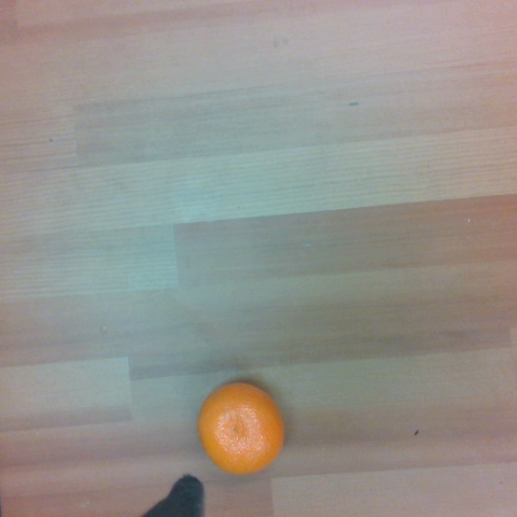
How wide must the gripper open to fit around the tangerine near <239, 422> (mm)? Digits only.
51

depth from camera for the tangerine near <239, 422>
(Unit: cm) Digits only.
38.6

